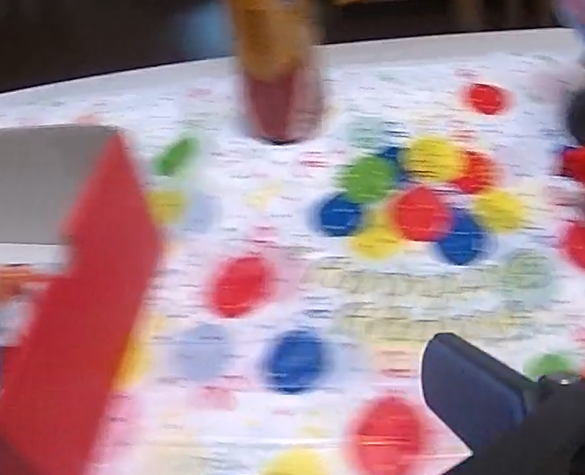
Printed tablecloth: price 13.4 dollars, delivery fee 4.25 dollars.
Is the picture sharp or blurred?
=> Blurred
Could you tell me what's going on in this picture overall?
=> A blurry view looks down on a white surface printed with colourful dots and faint writing. A red and grey object stands on the left, and a dark gripper finger reaches in from the lower right. Something orange-brown with a dark reddish end is at the top.
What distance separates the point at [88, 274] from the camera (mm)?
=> 346 mm
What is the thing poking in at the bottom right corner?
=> A dark gripper finger
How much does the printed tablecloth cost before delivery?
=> 13.4 dollars
